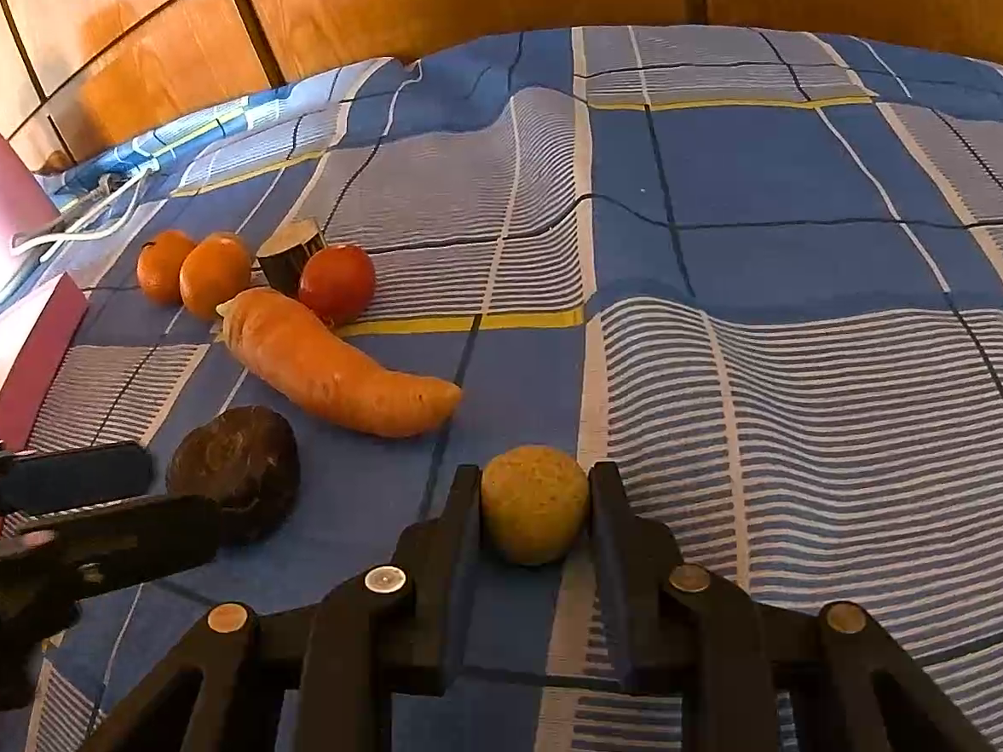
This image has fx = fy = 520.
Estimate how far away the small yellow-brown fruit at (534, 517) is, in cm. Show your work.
Physical span ≈ 2.6 cm
Edges: (534, 446), (534, 565)
Span in the image = 565 - 446 = 119 px
Depth = focal length · physical span / span in the image = 520 · 2.6 / 119 = 11.4 cm
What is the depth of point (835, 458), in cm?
11.3
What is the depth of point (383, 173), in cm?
26.4
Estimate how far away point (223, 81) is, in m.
0.414
